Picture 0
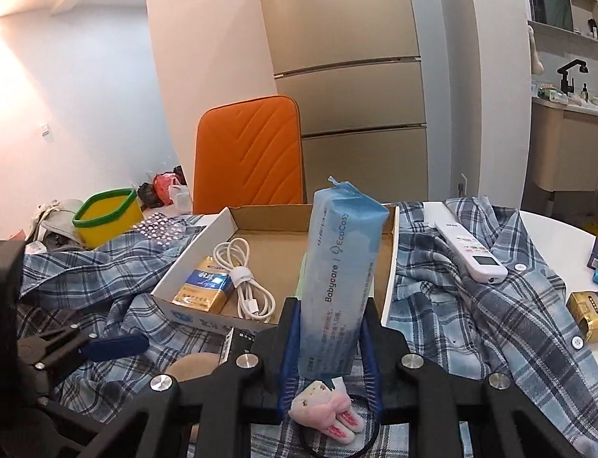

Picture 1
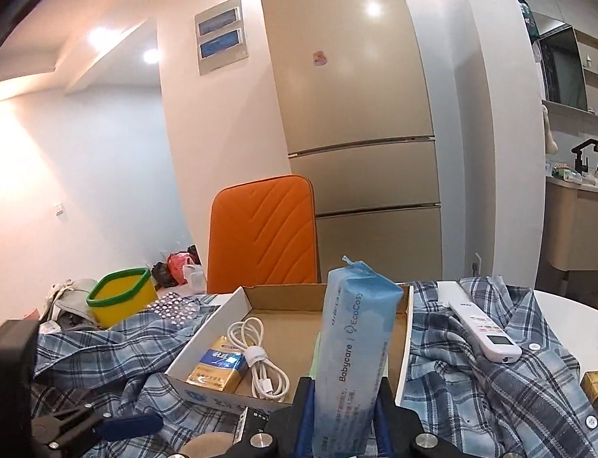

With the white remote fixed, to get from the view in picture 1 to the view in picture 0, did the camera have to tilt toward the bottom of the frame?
Yes.
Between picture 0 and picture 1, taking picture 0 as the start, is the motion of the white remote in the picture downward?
Yes.
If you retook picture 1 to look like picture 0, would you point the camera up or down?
Down.
